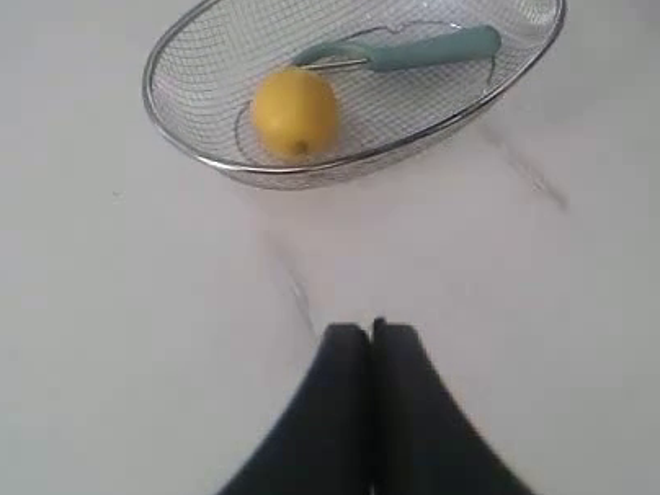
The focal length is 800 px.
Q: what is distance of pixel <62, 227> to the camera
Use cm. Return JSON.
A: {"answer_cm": 54}
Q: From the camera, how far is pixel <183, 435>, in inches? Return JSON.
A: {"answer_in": 18}
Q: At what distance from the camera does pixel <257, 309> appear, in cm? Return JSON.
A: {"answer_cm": 49}
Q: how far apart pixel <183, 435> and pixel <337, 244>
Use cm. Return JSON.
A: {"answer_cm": 14}
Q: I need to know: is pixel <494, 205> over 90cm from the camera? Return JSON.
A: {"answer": false}
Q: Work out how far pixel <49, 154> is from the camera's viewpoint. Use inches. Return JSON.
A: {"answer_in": 23}
